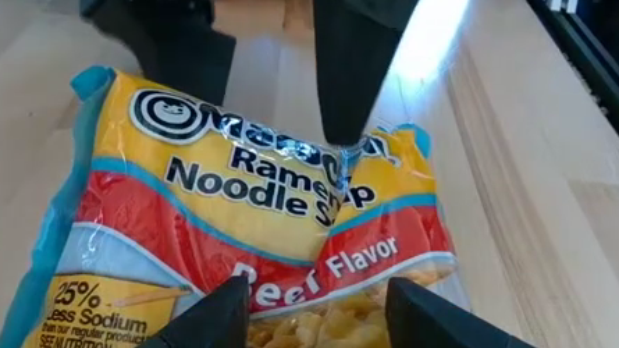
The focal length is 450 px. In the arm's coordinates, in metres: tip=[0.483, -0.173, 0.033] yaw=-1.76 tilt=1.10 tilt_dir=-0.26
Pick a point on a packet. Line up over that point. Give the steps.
Packet: pixel (203, 199)
Going straight down, the gripper lands at: (314, 298)
Offset right in the image ~ -0.029 m
Offset up in the image ~ 0.023 m
Image right, in the arm's axes = (cos(yaw), sin(yaw)) = (cos(-1.76), sin(-1.76)) = (-0.188, -0.982)
Image up, in the arm's axes = (-sin(yaw), cos(yaw)) = (0.982, -0.188)
Move = offset right * image right + offset up * image up = -0.029 * (-0.188, -0.982) + 0.023 * (0.982, -0.188) = (0.028, 0.024) m
Target = tip + move = (0.483, -0.173) + (0.028, 0.024) = (0.511, -0.149) m
Distance to move = sqrt(0.028**2 + 0.024**2) = 0.037 m
Lined up already (within 0.02 m)? 0.037 >= 0.02, so no
